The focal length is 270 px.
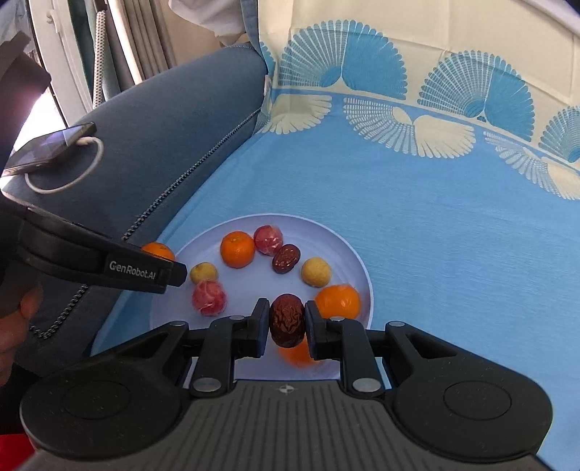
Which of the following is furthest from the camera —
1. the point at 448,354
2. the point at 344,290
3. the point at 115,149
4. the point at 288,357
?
the point at 115,149

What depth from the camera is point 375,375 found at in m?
0.061

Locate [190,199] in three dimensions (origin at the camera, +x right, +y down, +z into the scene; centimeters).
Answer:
(-13.1, -5.9, 34.4)

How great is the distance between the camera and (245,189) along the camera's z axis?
14.71 inches

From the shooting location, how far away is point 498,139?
404 mm

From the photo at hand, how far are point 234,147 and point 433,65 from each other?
425mm

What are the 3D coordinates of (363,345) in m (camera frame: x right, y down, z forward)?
(0.023, 0.031, 0.077)

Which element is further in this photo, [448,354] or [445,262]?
[445,262]

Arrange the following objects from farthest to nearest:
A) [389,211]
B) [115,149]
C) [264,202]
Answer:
[264,202] → [389,211] → [115,149]

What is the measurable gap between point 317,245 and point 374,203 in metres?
0.114

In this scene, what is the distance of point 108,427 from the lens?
3.6 cm

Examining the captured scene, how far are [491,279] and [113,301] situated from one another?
41.0 centimetres

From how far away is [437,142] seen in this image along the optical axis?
415 mm

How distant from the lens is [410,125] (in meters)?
0.454

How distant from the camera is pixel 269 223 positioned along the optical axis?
29.8 cm

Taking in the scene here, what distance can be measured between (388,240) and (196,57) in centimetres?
91.7

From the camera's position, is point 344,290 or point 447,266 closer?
point 344,290

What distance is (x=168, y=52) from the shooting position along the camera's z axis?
28.79 inches

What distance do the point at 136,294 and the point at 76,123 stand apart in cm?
25.7

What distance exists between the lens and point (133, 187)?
274mm

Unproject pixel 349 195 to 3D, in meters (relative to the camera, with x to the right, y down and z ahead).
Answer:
(0.082, -0.064, 0.350)

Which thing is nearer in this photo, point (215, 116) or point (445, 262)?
point (445, 262)
